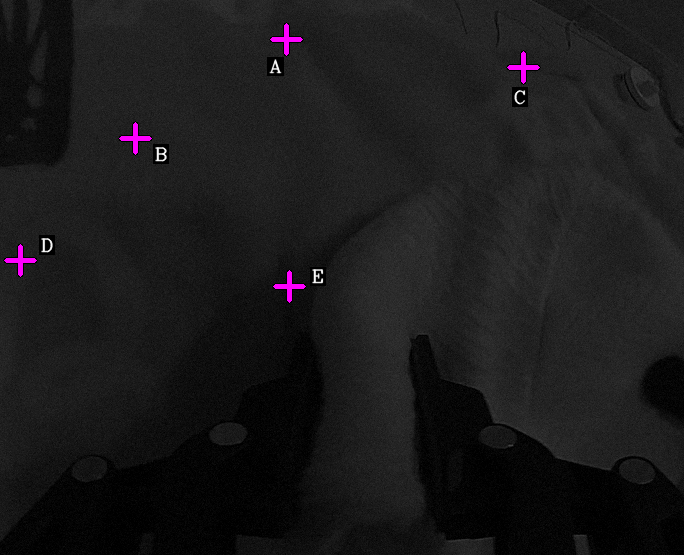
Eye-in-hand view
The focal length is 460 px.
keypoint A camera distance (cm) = 15
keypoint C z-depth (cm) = 19
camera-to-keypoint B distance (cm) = 13
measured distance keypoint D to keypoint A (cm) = 12
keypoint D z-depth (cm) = 12
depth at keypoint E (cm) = 14
